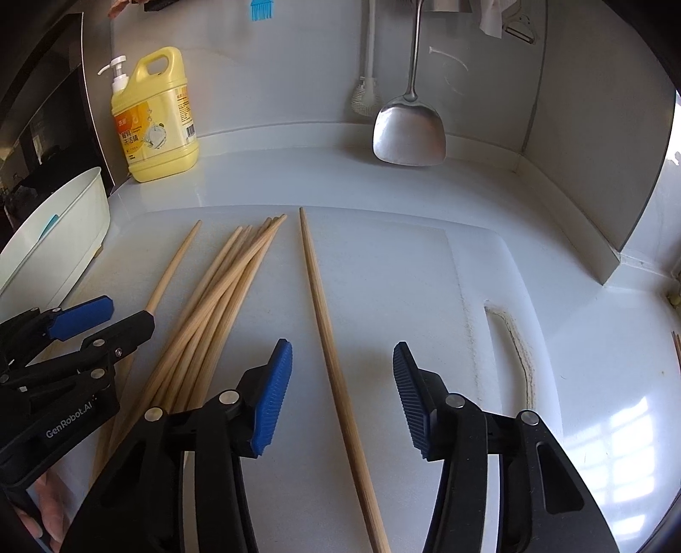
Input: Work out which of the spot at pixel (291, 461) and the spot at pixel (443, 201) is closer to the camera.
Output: The spot at pixel (291, 461) sits closer.
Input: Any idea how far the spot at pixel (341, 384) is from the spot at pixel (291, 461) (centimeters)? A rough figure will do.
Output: Best guess: 4 cm.
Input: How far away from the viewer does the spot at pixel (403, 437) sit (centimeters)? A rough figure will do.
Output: I'd say 10 cm.
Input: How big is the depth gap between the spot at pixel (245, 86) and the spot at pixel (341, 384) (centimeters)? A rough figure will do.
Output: By about 17 cm.
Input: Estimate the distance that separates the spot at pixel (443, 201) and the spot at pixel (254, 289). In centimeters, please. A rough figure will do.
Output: Looks like 21 cm.
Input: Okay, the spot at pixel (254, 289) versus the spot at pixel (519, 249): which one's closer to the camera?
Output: The spot at pixel (254, 289) is in front.
